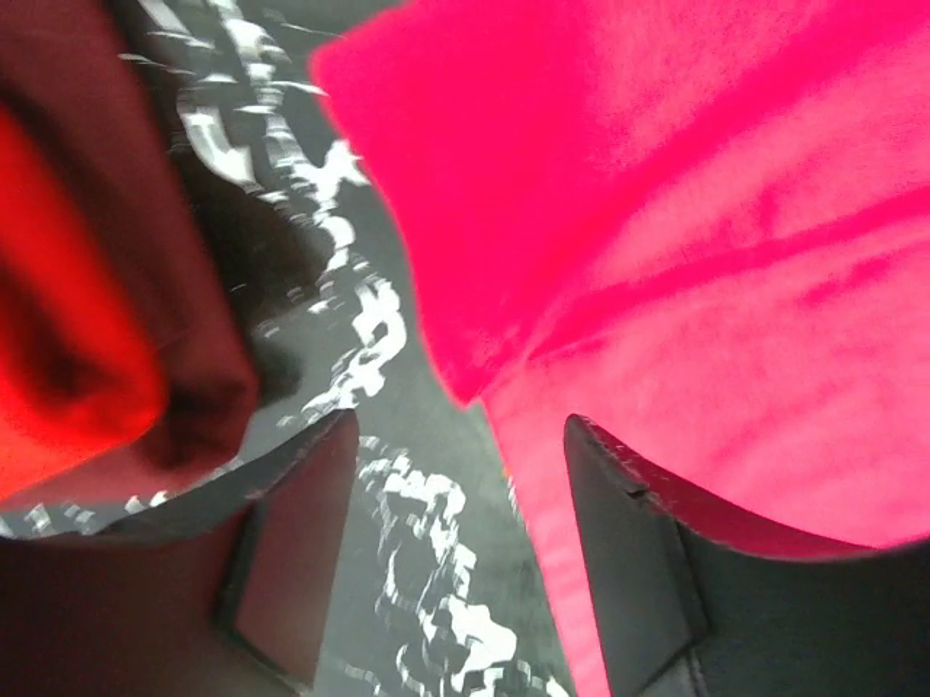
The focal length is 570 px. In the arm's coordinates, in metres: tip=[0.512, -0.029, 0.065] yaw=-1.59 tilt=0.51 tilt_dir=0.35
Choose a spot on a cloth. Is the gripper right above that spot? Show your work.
Cloth: at (660, 204)
Where the gripper would land: (483, 371)
Error right in the picture ≈ 0.048 m
Error up in the picture ≈ 0.055 m
Picture right, in the arm's axes = (cos(yaw), sin(yaw)) = (cos(-1.59), sin(-1.59)) = (-0.019, -1.000)
Picture up, in the arm's axes = (-sin(yaw), cos(yaw)) = (1.000, -0.019)
Move = error right × picture right + error up × picture up = 0.048 × (-0.019, -1.000) + 0.055 × (1.000, -0.019) = (0.054, -0.049) m
Goal = tip + move = (0.512, -0.029) + (0.054, -0.049) = (0.566, -0.078) m
Length of the move = √(0.054² + (-0.049)²) = 0.073 m
Lined up (within 0.02 m)? 0.073 ≥ 0.02, so no
